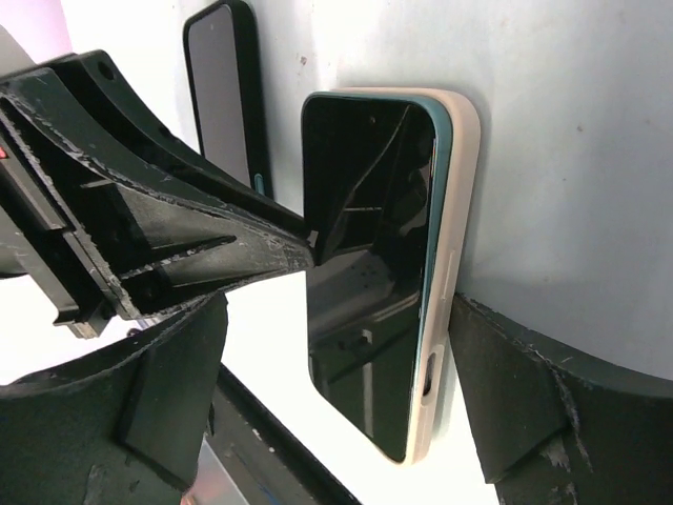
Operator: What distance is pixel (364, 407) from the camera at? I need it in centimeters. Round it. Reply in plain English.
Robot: In this image, the depth of pixel (364, 407) is roughly 18 cm.
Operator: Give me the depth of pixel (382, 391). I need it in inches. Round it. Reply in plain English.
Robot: From the lens, pixel (382, 391) is about 7 in away.
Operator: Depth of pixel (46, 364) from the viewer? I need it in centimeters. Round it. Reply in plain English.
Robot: The camera sees pixel (46, 364) at a depth of 70 cm.
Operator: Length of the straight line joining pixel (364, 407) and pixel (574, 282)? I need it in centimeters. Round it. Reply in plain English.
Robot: Straight-line distance, pixel (364, 407) to pixel (574, 282): 11 cm.
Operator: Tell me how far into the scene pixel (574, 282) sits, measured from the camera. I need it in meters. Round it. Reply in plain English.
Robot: Pixel (574, 282) sits 0.12 m from the camera.
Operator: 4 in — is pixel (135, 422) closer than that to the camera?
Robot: yes
